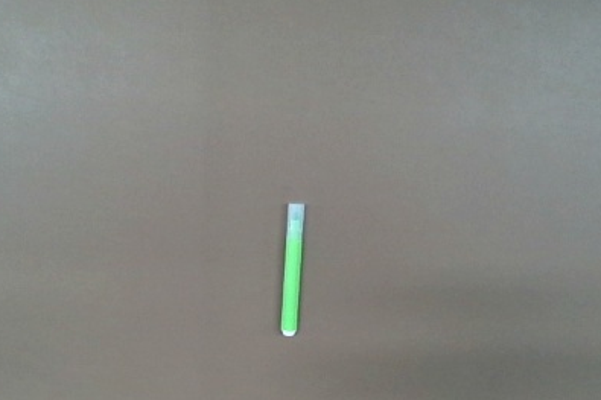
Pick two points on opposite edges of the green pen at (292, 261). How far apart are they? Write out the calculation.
Real size ≈ 13.3 cm
Edge pixels: (288, 336), (296, 204)
Apparent size = √((296 − 288)² + (336 − 204)²) = 132 px
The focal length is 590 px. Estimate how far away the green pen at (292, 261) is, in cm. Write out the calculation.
Distance from the camera = focal length × real size ÷ apparent size = 590 × 13.3 ÷ 132 = 59.4 cm
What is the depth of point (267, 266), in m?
0.59
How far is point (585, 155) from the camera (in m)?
0.57
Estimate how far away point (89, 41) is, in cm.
54.7
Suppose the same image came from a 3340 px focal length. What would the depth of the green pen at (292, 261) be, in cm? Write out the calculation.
Distance from the camera = focal length × real size ÷ apparent size = 3340 × 13.3 ÷ 132 = 336.5 cm
